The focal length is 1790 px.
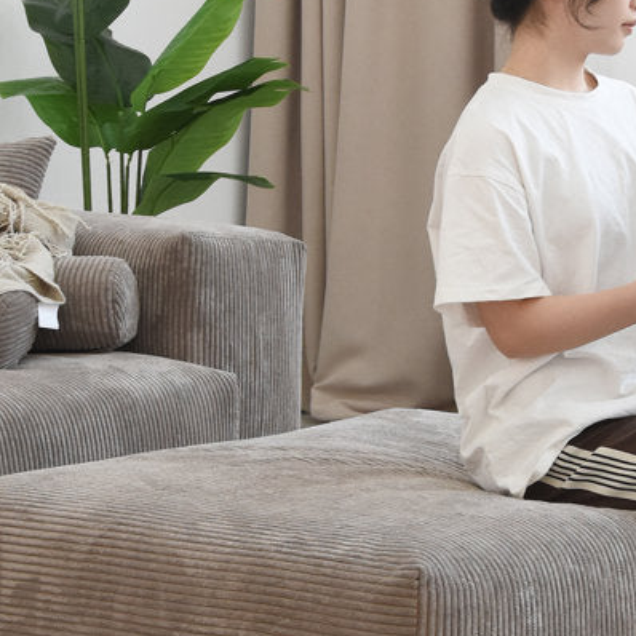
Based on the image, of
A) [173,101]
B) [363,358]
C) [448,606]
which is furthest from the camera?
[363,358]

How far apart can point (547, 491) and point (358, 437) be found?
341mm

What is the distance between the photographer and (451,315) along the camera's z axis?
1847 mm

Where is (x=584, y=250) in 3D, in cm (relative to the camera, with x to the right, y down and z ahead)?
(27, -7, 183)

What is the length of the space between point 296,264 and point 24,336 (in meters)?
0.53

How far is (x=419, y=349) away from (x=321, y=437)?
2173 millimetres

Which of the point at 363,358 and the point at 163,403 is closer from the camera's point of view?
the point at 163,403

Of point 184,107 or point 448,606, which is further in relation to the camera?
point 184,107

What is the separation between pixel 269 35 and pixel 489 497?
2.94 metres

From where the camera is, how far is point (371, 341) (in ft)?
14.1

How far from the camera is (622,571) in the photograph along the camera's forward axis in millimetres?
1615

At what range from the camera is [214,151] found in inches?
147

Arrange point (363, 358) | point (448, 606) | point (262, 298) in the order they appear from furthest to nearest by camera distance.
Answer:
point (363, 358)
point (262, 298)
point (448, 606)

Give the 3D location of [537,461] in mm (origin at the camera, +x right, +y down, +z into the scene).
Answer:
(223, 145, 1802)

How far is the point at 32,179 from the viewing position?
9.90 ft

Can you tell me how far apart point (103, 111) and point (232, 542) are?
225 cm

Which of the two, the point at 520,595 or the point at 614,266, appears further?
the point at 614,266

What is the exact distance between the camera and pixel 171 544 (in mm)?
1589

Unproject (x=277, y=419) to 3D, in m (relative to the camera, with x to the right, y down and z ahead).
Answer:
(-0.07, 0.17, 2.92)

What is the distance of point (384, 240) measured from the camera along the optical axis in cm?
429

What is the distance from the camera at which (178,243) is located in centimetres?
281

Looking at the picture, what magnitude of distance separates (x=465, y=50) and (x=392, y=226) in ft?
1.48

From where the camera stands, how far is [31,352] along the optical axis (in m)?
2.74
